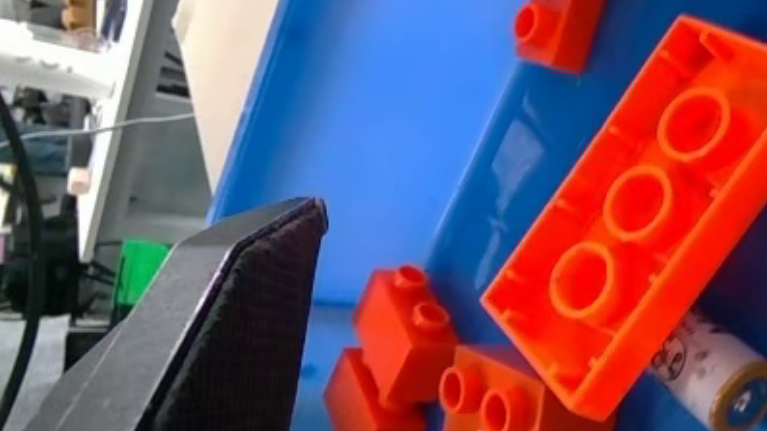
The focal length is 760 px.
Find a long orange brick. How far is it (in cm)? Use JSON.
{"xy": [665, 215], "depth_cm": 11.8}
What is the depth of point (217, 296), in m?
0.072
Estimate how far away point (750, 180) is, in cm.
11.4
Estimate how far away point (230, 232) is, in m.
0.083
